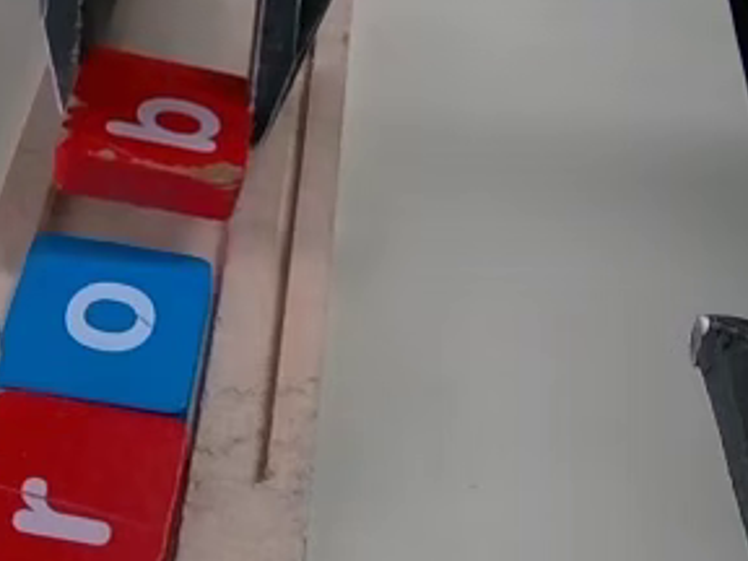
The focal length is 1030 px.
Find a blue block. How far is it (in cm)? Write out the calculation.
Pixel: (107, 318)
Edge pixels: (11, 308), (206, 338)
Size in pixels = √((206 - 11)² + (338 - 308)²) = 197 px
Real size ≈ 3.2 cm
Distance from the camera = focal length · real size / size in pixels = 1030 · 3.2 / 197 = 16.7 cm
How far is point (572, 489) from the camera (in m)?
0.167
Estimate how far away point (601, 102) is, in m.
0.226
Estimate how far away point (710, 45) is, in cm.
24.5
